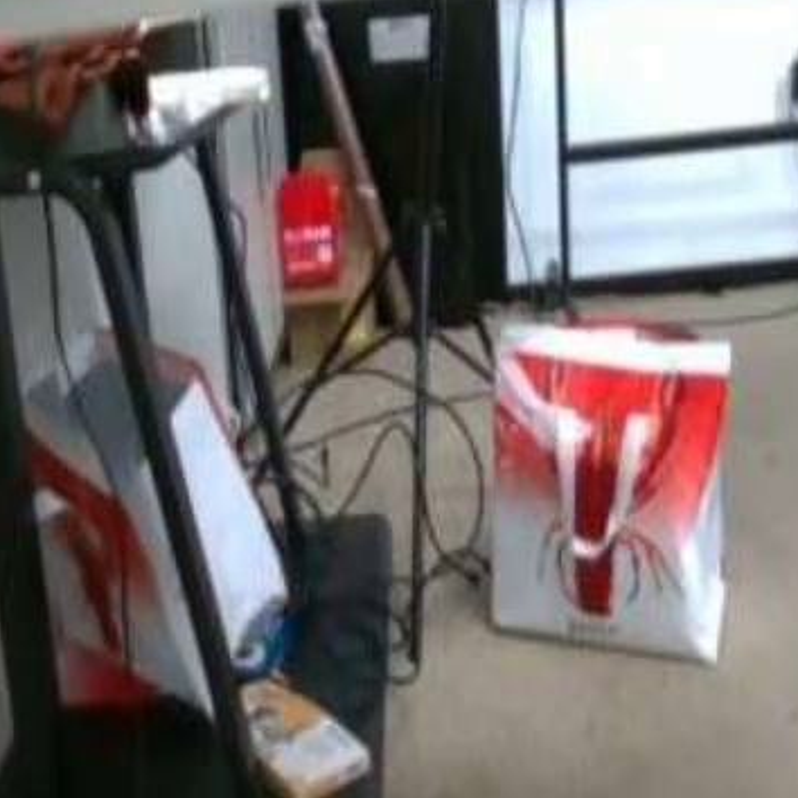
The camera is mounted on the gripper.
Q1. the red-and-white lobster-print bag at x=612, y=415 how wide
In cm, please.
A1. About 27.5 cm.

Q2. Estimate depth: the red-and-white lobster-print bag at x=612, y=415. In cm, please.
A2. About 134.5 cm.

